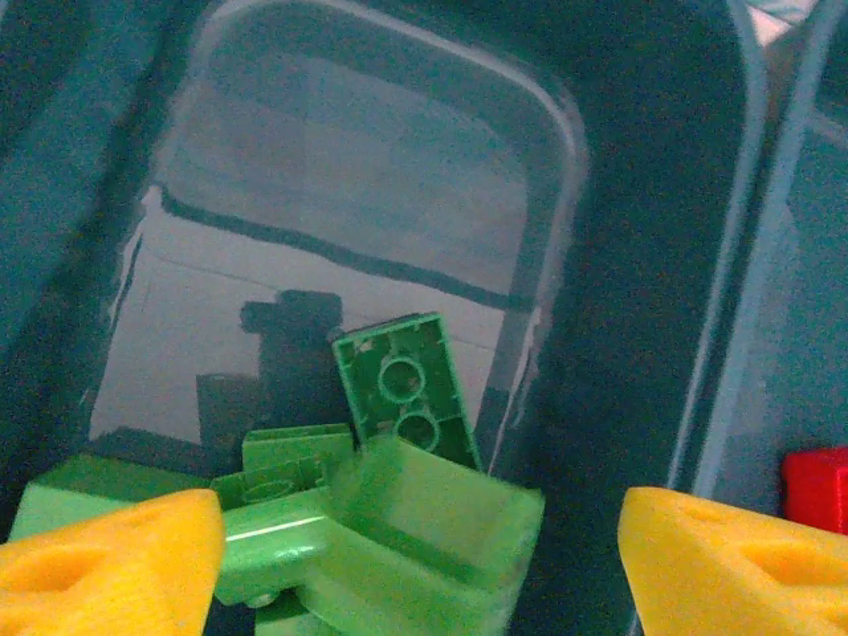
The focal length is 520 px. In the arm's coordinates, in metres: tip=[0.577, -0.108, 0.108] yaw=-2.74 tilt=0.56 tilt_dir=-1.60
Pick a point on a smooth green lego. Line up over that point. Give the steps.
Smooth green lego: pixel (395, 365)
Where the gripper would land: (389, 478)
Offset right in the picture ≈ 0.007 m
Offset up in the picture ≈ 0.025 m
Picture right, in the arm's axes = (cos(yaw), sin(yaw)) = (cos(-2.74), sin(-2.74)) = (-0.920, -0.391)
Picture up, in the arm's axes = (-sin(yaw), cos(yaw)) = (0.391, -0.920)
Move = offset right × picture right + offset up × picture up = 0.007 × (-0.920, -0.391) + 0.025 × (0.391, -0.920) = (0.003, -0.026) m
New position = tip + move = (0.577, -0.108) + (0.003, -0.026) = (0.580, -0.134) m
Length of the move = √(0.003² + (-0.026)²) = 0.026 m
Lined up to begin with (within 0.02 m)? 0.026 ≥ 0.02, so no
